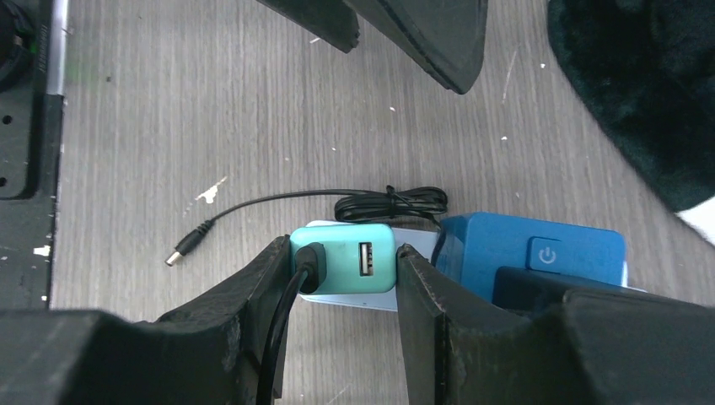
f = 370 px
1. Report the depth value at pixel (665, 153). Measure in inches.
8.2
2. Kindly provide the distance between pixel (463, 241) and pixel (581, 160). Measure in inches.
5.5
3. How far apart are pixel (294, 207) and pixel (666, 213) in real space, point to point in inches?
8.9
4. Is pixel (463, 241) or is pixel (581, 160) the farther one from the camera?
pixel (581, 160)
